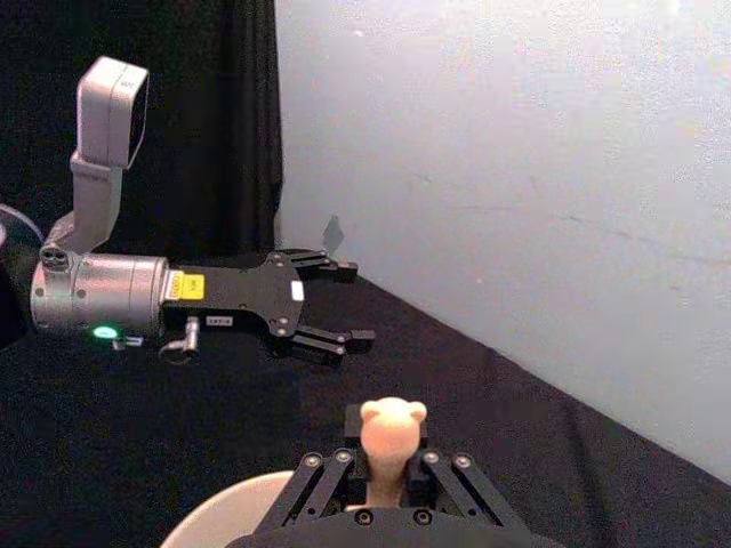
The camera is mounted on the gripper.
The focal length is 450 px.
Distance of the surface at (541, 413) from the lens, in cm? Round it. 43 cm
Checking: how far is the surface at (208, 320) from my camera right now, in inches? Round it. 12 in
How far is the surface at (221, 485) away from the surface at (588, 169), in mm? 422 mm
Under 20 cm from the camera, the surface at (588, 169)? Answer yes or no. No
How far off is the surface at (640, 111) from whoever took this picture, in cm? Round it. 38 cm
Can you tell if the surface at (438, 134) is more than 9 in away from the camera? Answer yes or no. Yes
